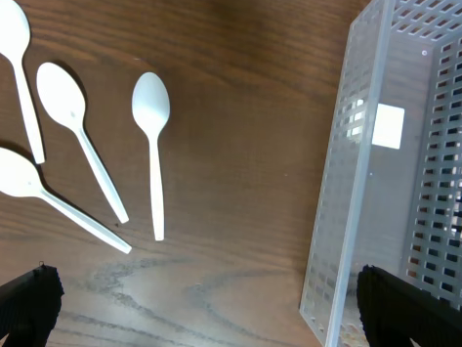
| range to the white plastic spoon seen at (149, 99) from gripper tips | 25.1 cm |
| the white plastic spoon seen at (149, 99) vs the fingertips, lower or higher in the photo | higher |
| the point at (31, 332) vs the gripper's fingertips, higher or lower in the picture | lower |
